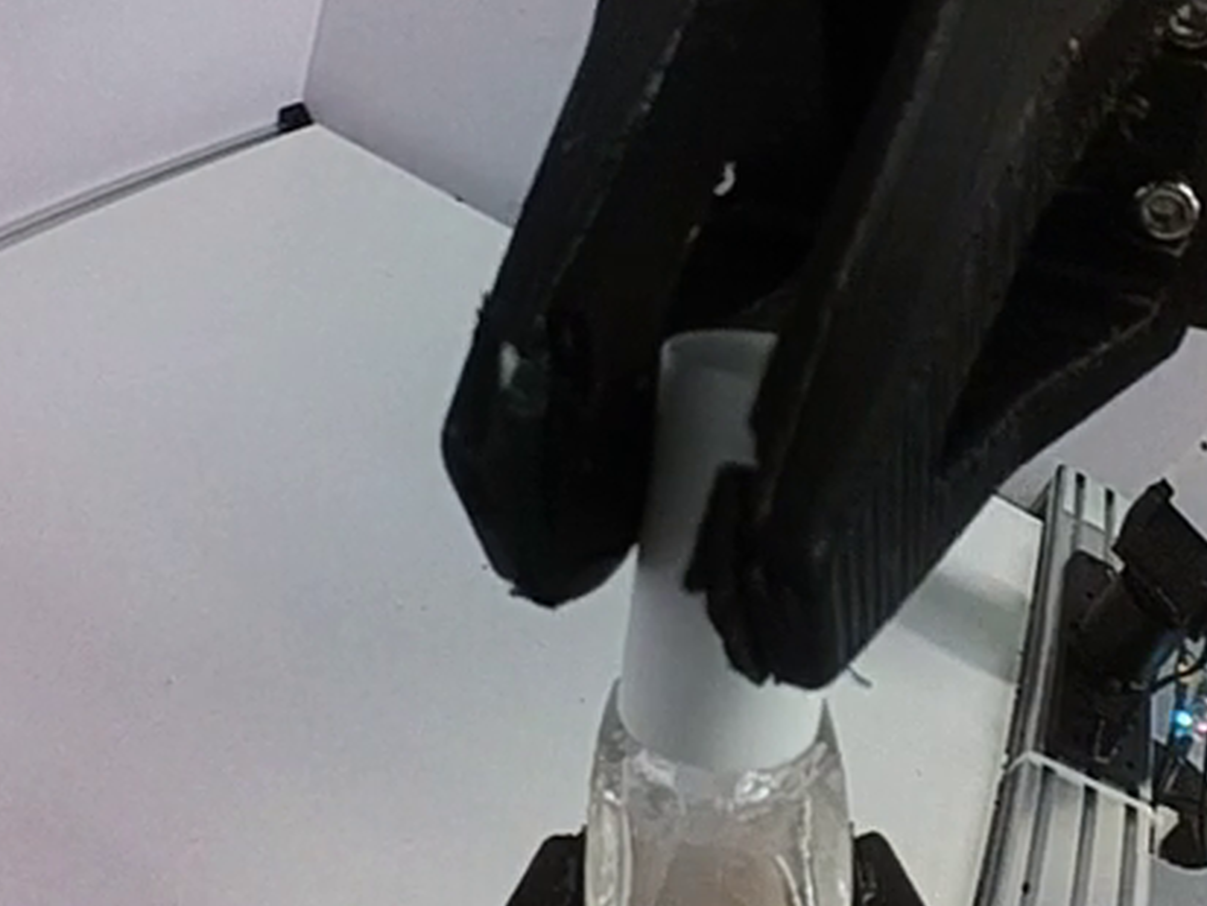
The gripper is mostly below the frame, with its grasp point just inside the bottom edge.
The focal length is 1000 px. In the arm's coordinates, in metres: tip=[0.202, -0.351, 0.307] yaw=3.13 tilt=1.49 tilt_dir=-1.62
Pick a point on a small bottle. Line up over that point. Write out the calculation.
Small bottle: at (720, 828)
Where the gripper would land: (726, 868)
Error right in the image: about -0.010 m
Error up in the image: about -0.011 m (measured in the arm's xy plane; from this camera angle, the point appears above the landing spot)
Image right, in the arm's axes = (cos(yaw), sin(yaw)) = (cos(3.13), sin(3.13)) = (-1.000, 0.012)
Image up, in the arm's axes = (-sin(yaw), cos(yaw)) = (-0.012, -1.000)
Move = error right * image right + error up * image up = -0.010 * (-1.000, 0.012) + (-0.011) * (-0.012, -1.000) = (0.010, 0.011) m
Target = tip + move = (0.202, -0.351) + (0.010, 0.011) = (0.212, -0.340) m
Distance to move = sqrt(0.010^2 + 0.011^2) = 0.015 m
Lined up already (within 0.02 m)? 0.015 < 0.02, so yes
